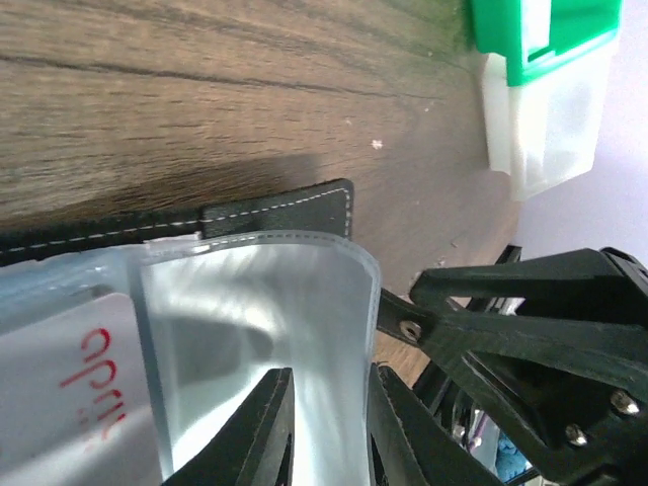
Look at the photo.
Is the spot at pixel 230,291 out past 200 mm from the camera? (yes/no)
no

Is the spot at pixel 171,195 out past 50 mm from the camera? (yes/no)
yes

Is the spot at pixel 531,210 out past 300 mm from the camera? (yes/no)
yes

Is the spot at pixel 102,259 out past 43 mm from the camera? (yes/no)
yes

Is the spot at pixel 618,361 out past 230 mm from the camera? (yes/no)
no

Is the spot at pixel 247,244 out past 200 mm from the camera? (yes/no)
no

